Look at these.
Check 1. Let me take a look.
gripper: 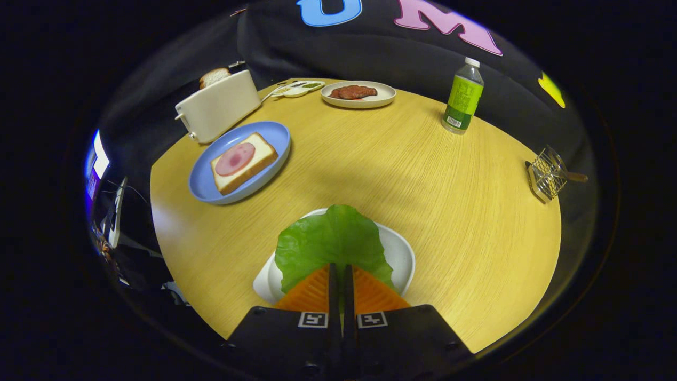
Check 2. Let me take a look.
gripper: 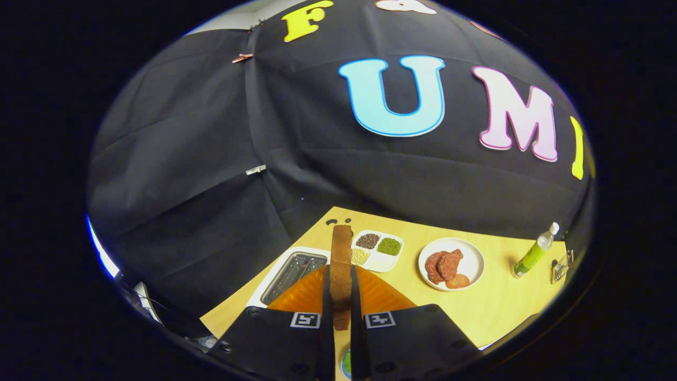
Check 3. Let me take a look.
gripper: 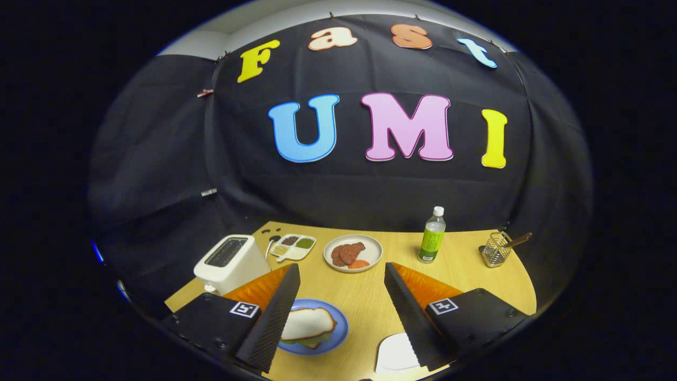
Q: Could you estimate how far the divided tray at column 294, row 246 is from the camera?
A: 62.5 centimetres
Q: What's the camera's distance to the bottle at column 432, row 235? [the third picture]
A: 42.4 centimetres
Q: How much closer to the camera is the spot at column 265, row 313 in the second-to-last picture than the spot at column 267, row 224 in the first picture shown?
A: 14.0 centimetres
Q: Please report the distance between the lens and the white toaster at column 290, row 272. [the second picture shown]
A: 27.6 centimetres
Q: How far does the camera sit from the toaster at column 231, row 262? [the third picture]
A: 32.9 centimetres
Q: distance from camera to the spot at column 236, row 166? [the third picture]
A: 89.0 centimetres
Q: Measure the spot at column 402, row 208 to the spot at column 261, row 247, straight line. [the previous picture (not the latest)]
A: 73.0 centimetres
